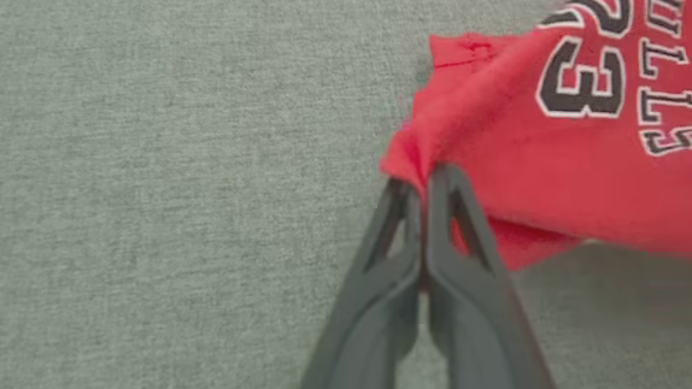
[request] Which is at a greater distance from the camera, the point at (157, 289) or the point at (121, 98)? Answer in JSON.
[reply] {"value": "point at (121, 98)"}
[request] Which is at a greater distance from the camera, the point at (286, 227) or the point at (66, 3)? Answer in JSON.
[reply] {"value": "point at (66, 3)"}
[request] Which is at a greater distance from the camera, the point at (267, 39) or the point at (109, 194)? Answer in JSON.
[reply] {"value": "point at (267, 39)"}
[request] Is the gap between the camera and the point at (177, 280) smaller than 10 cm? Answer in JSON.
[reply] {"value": false}
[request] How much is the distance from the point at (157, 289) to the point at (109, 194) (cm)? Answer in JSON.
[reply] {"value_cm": 3.5}
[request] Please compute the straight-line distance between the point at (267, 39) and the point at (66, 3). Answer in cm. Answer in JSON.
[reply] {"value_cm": 7.6}
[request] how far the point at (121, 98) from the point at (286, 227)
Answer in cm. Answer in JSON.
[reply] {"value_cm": 7.3}
